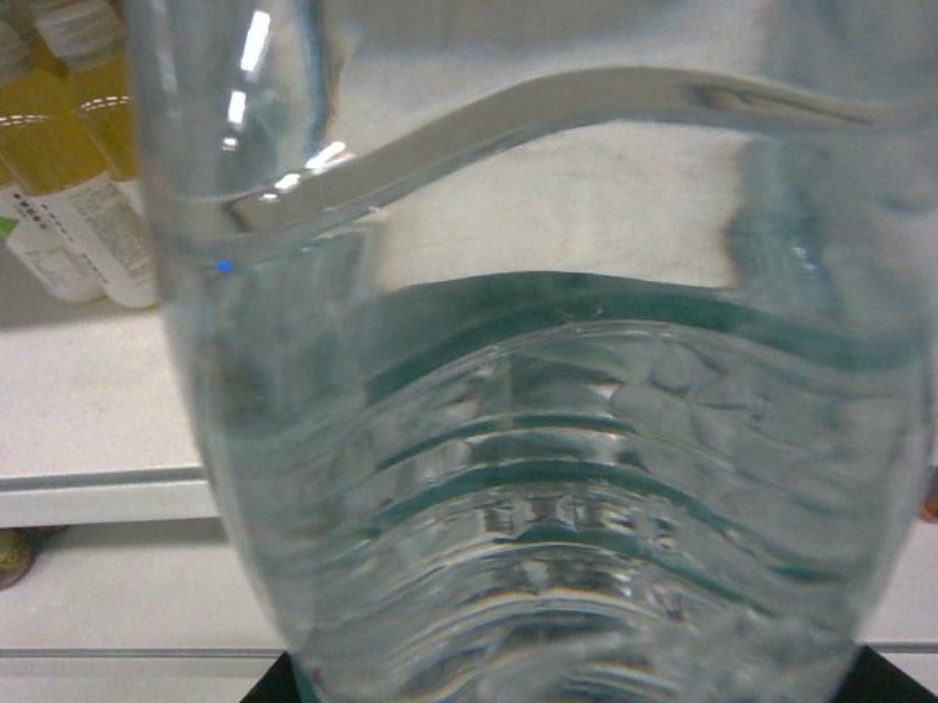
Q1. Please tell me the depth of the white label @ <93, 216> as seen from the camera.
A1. From the viewpoint of this photo, the white label @ <93, 216> is 37.3cm away.

